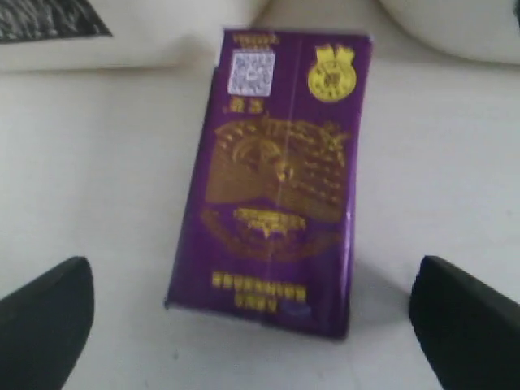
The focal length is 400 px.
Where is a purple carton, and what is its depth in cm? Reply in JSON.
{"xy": [276, 179], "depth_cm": 11.1}
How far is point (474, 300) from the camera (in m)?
0.092
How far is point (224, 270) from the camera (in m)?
0.106
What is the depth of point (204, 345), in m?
0.132
